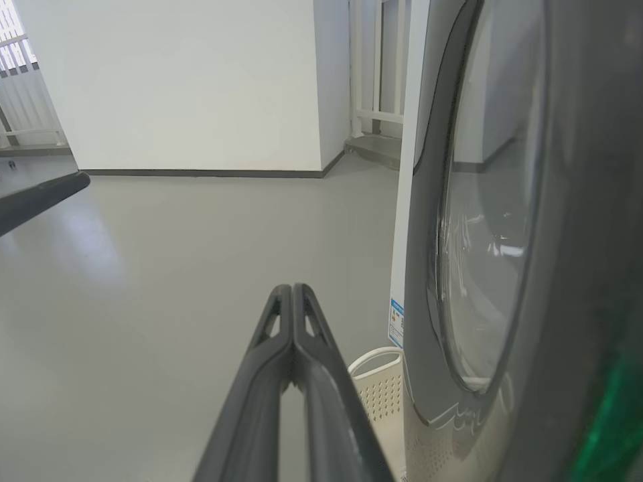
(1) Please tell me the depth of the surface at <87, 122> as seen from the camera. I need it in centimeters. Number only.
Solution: 170.9
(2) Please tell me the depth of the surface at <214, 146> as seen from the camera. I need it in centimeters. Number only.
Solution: 166.6
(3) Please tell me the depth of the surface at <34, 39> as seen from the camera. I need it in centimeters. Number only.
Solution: 153.1
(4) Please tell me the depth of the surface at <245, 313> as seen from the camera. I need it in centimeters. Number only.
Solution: 78.4
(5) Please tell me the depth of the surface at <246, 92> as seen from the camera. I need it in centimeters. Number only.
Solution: 153.5
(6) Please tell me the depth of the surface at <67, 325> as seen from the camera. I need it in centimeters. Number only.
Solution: 75.2
